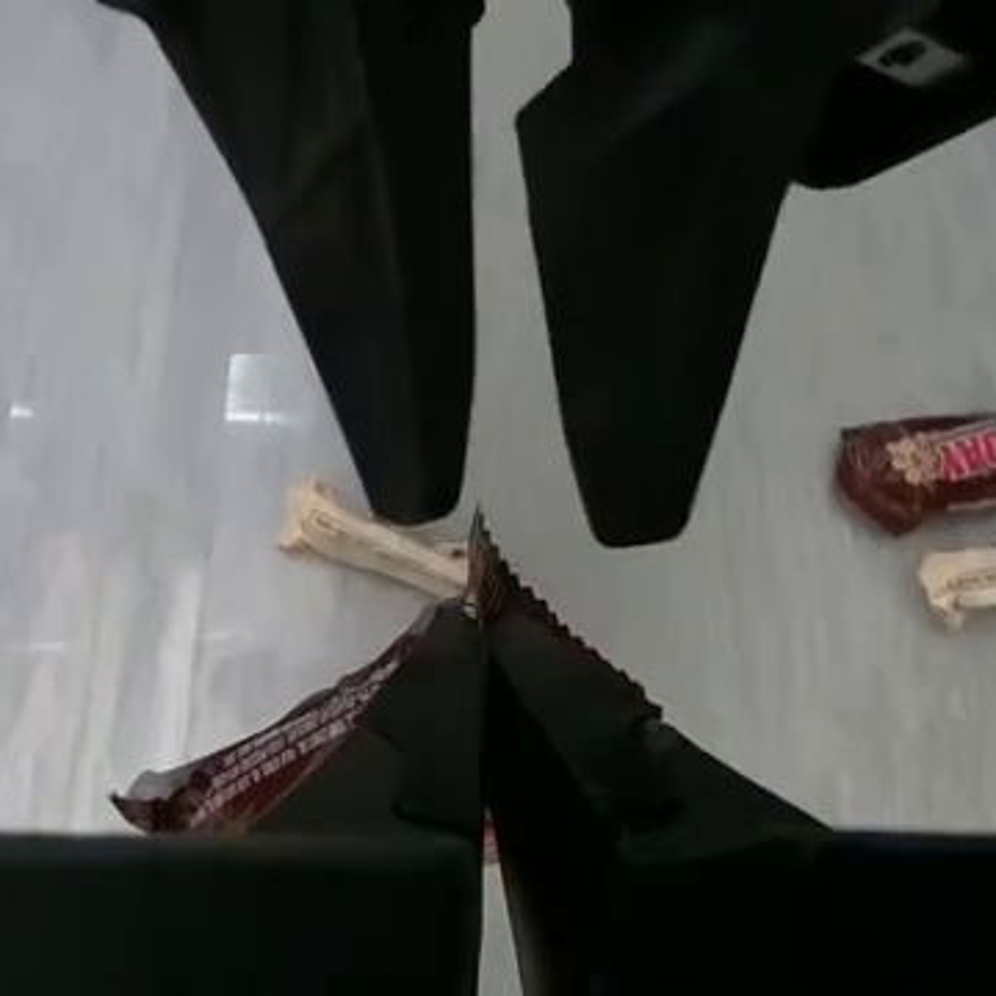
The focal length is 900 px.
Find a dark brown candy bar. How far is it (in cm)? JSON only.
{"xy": [928, 466], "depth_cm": 28.9}
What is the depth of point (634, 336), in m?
0.100
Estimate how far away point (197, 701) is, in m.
0.269
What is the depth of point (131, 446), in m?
0.301
